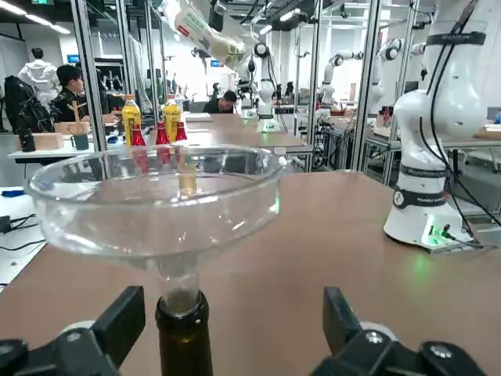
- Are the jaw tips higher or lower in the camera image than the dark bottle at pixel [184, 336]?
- higher
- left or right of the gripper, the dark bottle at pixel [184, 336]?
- left
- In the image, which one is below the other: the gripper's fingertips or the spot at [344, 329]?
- the spot at [344, 329]
